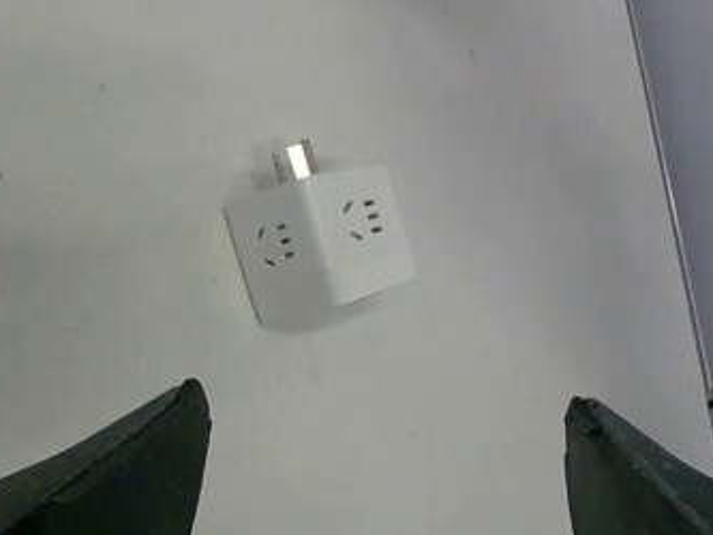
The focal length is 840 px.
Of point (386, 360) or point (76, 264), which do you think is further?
point (386, 360)

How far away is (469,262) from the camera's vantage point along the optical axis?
1.738 ft

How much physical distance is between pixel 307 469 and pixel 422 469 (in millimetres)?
84

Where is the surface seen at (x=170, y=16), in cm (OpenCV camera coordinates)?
(-8.6, -11.7, 40.4)

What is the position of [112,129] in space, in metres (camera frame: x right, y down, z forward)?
(-0.104, -0.059, 0.371)

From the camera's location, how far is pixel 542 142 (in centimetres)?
62.1

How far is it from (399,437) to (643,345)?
0.310 m

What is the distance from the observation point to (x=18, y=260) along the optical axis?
0.330 meters

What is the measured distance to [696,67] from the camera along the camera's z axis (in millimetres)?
811

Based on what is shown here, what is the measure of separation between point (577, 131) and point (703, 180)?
0.229 m

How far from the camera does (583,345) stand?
2.000 ft

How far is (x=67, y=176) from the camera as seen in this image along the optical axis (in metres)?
0.352

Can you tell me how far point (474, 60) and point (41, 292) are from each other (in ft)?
1.153

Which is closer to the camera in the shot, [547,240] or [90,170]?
[90,170]

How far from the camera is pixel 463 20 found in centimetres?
57.9

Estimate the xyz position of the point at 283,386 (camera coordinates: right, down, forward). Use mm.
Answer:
(-35, 58, 406)

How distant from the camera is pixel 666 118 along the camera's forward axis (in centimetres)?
83.6

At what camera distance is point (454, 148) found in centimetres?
54.2

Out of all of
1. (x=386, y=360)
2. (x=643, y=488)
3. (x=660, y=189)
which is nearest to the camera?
(x=643, y=488)

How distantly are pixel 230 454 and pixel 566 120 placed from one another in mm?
406

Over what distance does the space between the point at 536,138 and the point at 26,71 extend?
37.7cm

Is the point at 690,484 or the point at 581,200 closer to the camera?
the point at 690,484

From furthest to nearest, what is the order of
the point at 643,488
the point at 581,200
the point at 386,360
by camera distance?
the point at 581,200 > the point at 386,360 > the point at 643,488
